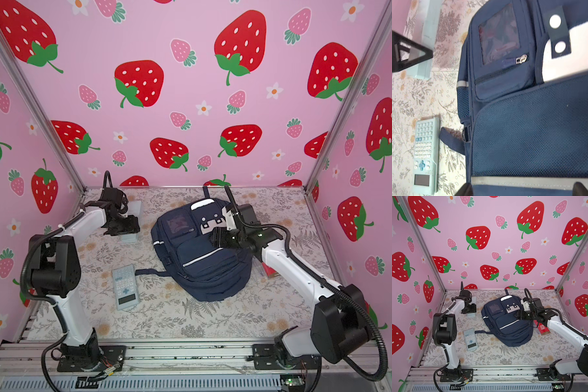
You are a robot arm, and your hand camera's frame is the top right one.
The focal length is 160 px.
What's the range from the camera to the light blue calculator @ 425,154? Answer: About 42 centimeters
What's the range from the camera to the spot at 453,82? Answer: About 43 centimeters
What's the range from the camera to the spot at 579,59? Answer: About 17 centimeters
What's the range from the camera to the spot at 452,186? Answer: About 37 centimeters
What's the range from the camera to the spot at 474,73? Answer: About 30 centimeters
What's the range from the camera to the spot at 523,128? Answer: About 18 centimeters
